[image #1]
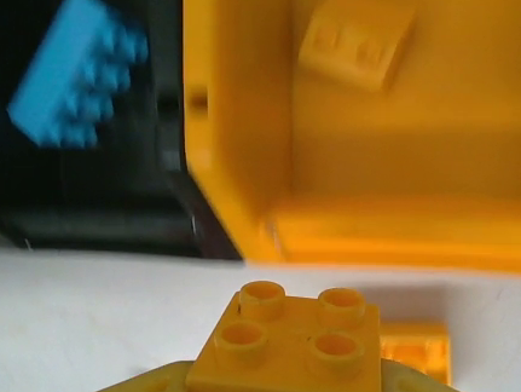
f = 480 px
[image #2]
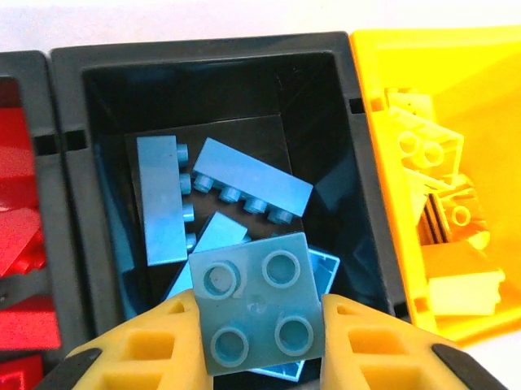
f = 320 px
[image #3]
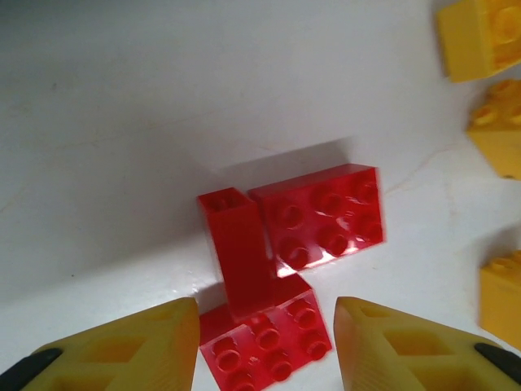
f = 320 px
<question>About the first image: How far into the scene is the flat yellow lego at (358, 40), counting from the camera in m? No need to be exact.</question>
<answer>0.17 metres</answer>
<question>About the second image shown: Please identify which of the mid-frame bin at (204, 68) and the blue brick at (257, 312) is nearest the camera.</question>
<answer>The blue brick</answer>
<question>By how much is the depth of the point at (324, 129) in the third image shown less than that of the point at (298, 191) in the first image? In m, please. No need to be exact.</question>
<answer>0.07 metres</answer>
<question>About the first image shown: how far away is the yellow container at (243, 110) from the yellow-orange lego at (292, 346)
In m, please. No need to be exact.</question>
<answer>0.09 metres</answer>
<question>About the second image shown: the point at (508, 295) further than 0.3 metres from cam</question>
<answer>No</answer>
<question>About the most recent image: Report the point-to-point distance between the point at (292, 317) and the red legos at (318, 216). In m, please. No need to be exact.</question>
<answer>0.04 metres</answer>
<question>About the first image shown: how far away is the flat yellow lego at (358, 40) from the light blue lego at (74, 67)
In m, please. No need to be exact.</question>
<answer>0.11 metres</answer>
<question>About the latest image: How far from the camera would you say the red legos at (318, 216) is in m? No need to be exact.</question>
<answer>0.12 metres</answer>
